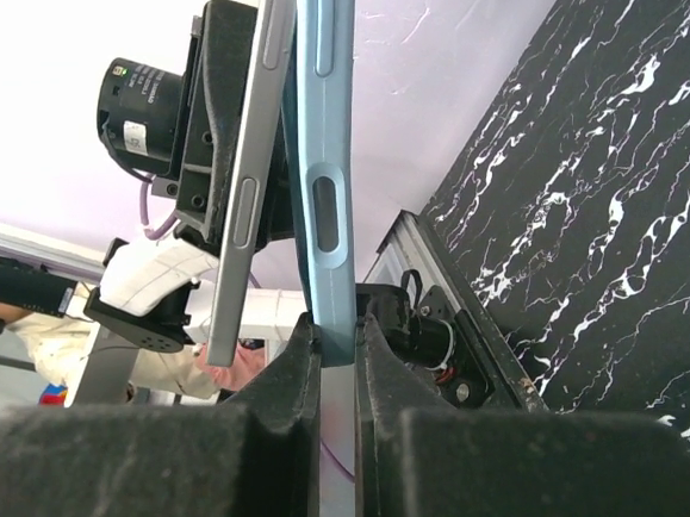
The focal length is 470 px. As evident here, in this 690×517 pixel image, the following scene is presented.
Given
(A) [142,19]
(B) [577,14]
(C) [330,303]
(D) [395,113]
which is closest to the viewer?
(C) [330,303]

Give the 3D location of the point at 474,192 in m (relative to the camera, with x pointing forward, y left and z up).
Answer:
(0.658, -0.183, 0.093)

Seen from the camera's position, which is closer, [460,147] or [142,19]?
[142,19]

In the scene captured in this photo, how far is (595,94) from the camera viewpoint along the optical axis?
0.508m

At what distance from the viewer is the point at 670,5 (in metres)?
0.456

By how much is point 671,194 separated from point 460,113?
40.3 centimetres

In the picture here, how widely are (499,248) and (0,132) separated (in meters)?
0.713

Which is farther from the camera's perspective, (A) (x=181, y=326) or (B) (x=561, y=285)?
(A) (x=181, y=326)

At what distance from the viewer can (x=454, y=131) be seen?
2.469ft

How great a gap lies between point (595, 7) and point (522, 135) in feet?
0.538

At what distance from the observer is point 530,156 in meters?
0.573

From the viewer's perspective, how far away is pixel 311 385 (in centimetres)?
9.1

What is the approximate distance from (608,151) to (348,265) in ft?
1.459

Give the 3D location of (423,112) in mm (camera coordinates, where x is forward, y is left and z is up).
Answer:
(739, -124, 231)

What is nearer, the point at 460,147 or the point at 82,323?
the point at 460,147

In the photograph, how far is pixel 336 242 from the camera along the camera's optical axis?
12.5 cm

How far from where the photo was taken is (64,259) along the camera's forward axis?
75.1 centimetres

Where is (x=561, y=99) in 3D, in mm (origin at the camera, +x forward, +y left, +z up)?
(555, -259, 190)

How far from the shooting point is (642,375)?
0.364 metres

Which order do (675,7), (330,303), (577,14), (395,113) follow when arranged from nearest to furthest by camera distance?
1. (330,303)
2. (675,7)
3. (577,14)
4. (395,113)

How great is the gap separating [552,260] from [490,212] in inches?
5.54

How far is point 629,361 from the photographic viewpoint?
0.378 metres

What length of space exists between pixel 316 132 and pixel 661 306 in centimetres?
37.0
